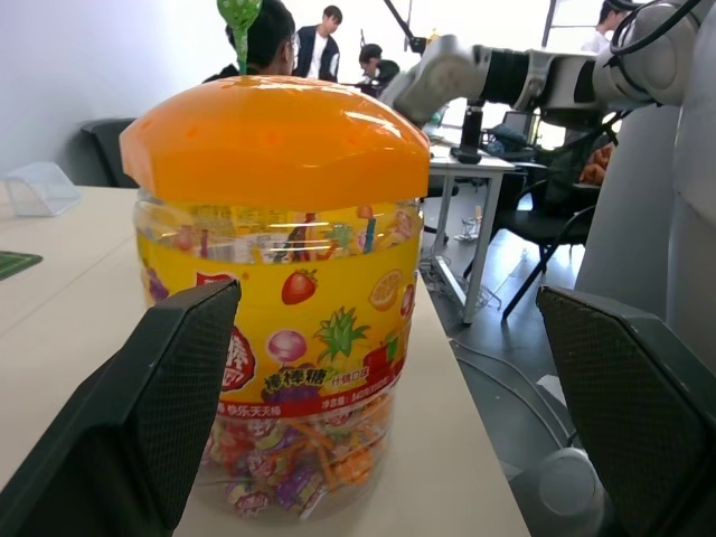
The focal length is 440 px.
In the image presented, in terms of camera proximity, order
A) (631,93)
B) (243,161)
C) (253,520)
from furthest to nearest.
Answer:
(631,93) > (253,520) > (243,161)

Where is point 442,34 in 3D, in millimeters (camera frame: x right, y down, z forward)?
(81, -223, 414)

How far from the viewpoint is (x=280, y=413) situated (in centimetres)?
17.6

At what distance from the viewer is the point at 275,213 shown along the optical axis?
0.503ft

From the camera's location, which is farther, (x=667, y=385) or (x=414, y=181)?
(x=414, y=181)

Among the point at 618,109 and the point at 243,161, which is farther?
the point at 618,109

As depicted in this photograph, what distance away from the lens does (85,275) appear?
18.38 inches

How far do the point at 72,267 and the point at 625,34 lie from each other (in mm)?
573

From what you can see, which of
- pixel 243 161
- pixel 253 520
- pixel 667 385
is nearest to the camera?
pixel 667 385

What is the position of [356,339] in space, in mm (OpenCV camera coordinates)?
(0, 27, 173)

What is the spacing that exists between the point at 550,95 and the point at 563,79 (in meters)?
0.016

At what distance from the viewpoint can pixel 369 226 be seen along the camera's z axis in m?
0.161

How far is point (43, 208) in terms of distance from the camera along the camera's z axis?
25.00 inches

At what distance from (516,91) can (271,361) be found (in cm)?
37.1

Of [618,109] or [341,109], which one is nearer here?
[341,109]

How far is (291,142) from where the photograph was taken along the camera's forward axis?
145 mm

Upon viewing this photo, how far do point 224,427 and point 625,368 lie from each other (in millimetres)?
174

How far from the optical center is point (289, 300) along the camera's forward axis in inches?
6.15

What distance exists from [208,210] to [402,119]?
8.1 cm

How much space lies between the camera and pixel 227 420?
180 mm

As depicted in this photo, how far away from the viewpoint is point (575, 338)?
86 millimetres

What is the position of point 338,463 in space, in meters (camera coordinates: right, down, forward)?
(-0.009, 0.096, 0.218)

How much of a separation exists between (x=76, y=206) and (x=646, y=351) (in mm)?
761
